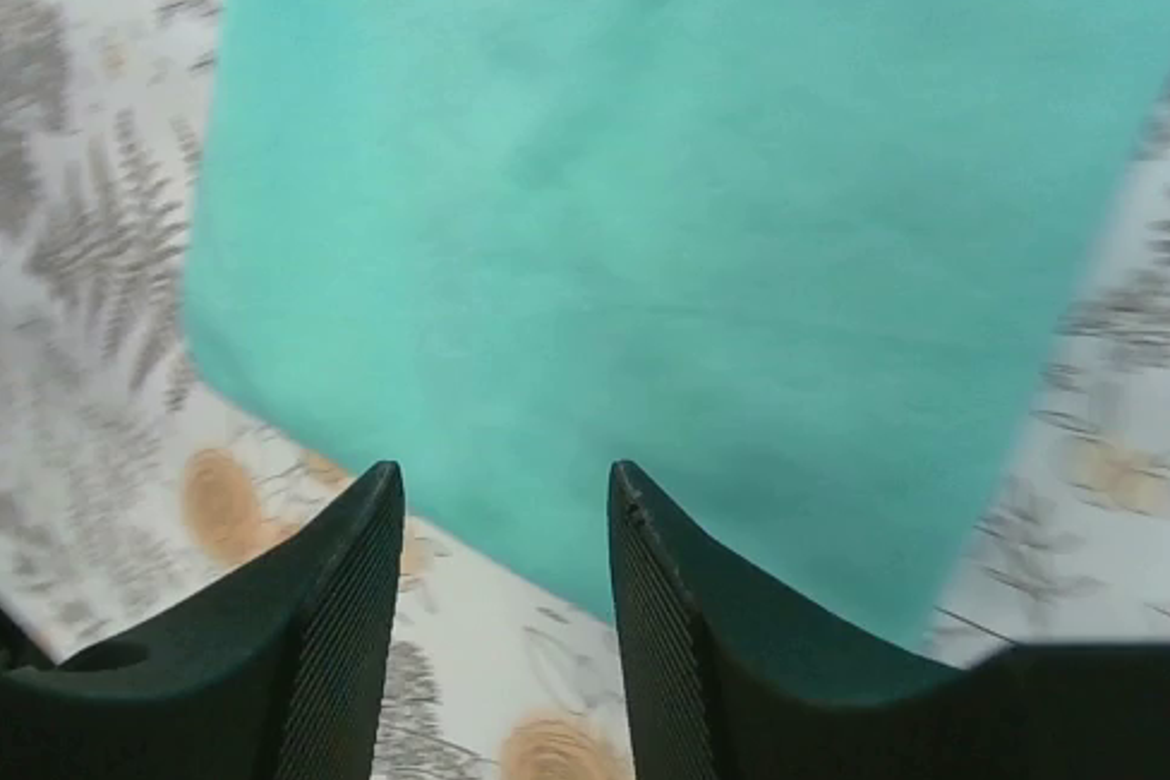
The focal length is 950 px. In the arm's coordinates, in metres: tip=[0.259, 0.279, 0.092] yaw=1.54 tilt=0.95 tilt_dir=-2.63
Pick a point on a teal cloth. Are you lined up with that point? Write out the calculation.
Teal cloth: at (679, 123)
Going straight down, the gripper lands at: (679, 431)
Error right in the image ≈ 0.001 m
Error up in the image ≈ 0.063 m
Image right, in the arm's axes = (cos(yaw), sin(yaw)) = (cos(1.54), sin(1.54)) = (0.031, 1.000)
Image up, in the arm's axes = (-sin(yaw), cos(yaw)) = (-1.000, 0.031)
Move = error right × image right + error up × image up = 0.001 × (0.031, 1.000) + 0.063 × (-1.000, 0.031) = (-0.063, 0.003) m
Target = tip + move = (0.259, 0.279) + (-0.063, 0.003) = (0.196, 0.282) m
Length of the move = √((-0.063)² + 0.003²) = 0.063 m
Lined up (within 0.02 m)? 0.063 ≥ 0.02, so no
